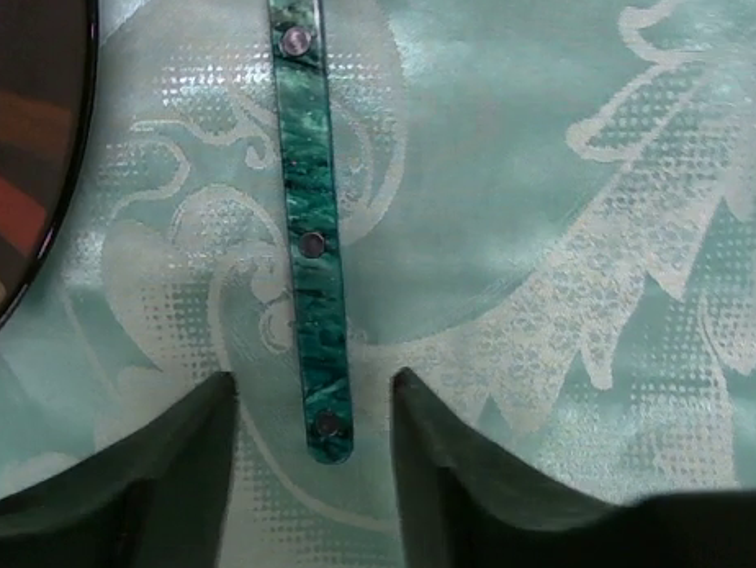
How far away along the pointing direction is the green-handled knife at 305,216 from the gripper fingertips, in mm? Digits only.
32
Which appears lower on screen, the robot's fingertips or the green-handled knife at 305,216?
The robot's fingertips
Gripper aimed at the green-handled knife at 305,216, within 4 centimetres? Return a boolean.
True
